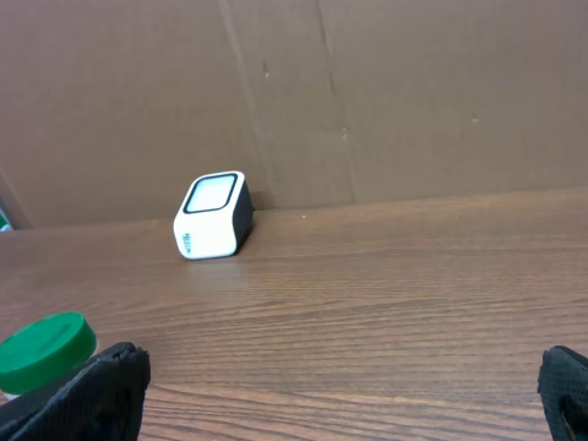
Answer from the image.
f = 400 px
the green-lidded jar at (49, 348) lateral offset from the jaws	229 mm to the left
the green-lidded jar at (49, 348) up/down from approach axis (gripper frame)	142 mm down
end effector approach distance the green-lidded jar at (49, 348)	156 mm
